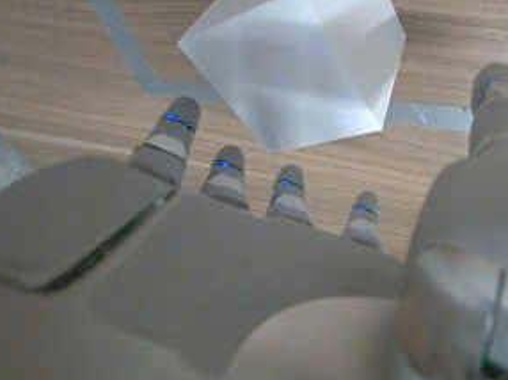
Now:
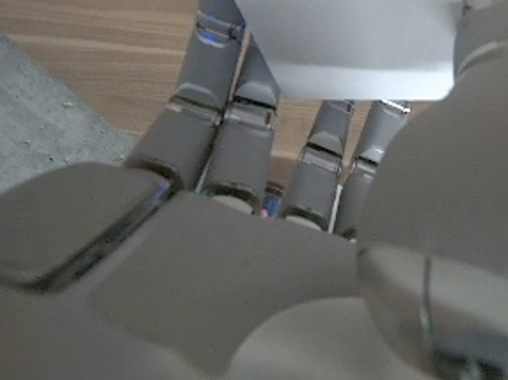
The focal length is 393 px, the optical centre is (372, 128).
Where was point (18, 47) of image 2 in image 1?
[4, 138]
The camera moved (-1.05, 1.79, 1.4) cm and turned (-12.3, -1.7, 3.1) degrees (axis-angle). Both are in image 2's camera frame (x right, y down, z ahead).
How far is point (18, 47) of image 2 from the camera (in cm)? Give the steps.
Match in image 1: (4, 138)
Lens distortion: small, but non-square pixels can throw off triangulation
Depth ≈ 40.2 cm
